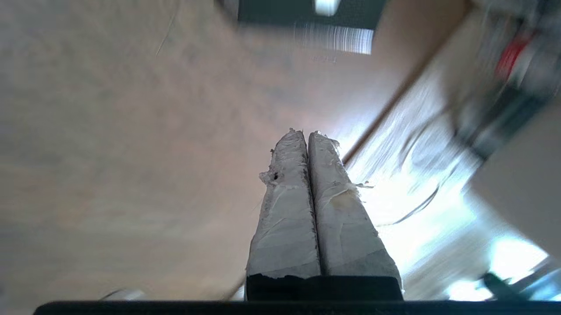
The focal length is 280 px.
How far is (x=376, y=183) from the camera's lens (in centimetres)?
78.0

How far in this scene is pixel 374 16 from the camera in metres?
0.32

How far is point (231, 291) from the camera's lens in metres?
0.88

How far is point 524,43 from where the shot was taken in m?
0.48
